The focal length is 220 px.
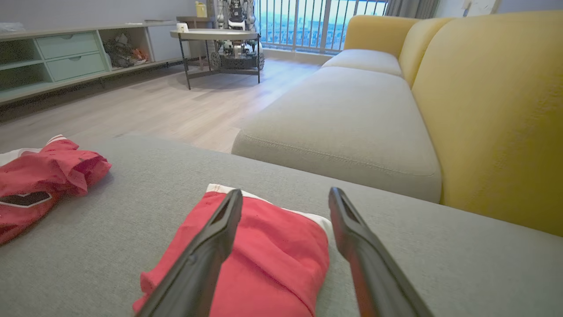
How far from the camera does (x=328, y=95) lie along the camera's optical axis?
32.51 inches

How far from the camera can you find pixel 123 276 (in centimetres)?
22.2

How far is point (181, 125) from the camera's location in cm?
142.9

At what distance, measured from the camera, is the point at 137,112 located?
5.132 ft

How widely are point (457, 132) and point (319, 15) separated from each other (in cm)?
368.4

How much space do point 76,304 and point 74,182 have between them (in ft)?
0.532

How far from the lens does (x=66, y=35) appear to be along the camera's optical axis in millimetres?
1502

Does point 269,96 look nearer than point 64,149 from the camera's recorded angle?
No

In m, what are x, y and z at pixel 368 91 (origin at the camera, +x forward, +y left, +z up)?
(0.917, -0.366, 0.361)

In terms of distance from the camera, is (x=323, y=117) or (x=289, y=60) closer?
(x=323, y=117)

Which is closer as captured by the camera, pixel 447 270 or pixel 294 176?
pixel 447 270

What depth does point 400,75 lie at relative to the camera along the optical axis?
1.411 m

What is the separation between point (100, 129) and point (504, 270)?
1.824 metres

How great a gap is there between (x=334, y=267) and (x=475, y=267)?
0.172 meters

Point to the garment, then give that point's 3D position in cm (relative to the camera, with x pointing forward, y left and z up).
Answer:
(264, 251), at (18.6, 1.5, -6.5)

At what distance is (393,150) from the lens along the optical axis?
0.541 meters

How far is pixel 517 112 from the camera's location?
363mm

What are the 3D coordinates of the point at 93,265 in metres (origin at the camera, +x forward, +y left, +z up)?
(0.231, 0.208, -0.098)
